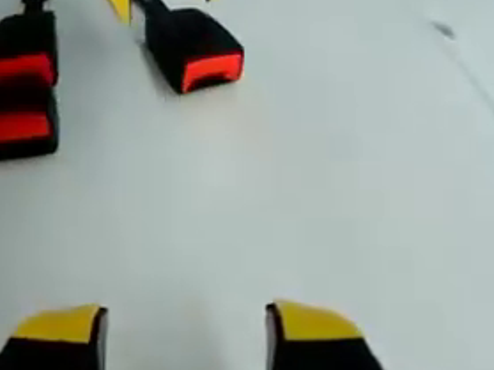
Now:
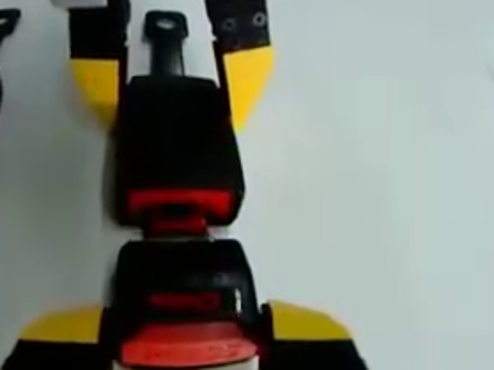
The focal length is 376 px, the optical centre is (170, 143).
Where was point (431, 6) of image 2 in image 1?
out of view
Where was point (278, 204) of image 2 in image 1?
[254, 77]
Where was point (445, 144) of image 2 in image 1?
[370, 48]
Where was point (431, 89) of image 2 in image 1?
[357, 17]
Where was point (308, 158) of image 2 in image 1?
[269, 54]
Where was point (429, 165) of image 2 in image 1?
[357, 59]
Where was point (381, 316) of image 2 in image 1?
[336, 137]
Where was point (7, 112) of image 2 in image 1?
[63, 42]
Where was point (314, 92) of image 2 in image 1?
[268, 20]
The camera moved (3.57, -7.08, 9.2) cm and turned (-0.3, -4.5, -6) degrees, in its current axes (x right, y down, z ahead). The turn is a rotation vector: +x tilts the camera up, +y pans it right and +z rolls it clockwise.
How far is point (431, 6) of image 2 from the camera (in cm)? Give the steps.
In image 1: out of view, so can't triangulate
Estimated depth ~ 33.9 cm
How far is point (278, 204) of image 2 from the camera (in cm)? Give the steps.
In image 1: (254, 77)
Lens distortion: small
Without the rotation = (254, 77) rotated by (0.3, 4.5, 6) degrees = (292, 84)
Parallax in y = 84 - 204 = -120 px
Pixels from centre = 84 - 143 = -59 px
Depth = (focal length * move down - pixels from centre * move ahead) / parallax = (376 * (-7.08) - (-59) * 9.2) / (-120) = (-2662.08 - (-542.8)) / (-120) = -2119.28 / (-120) = 17.7 cm
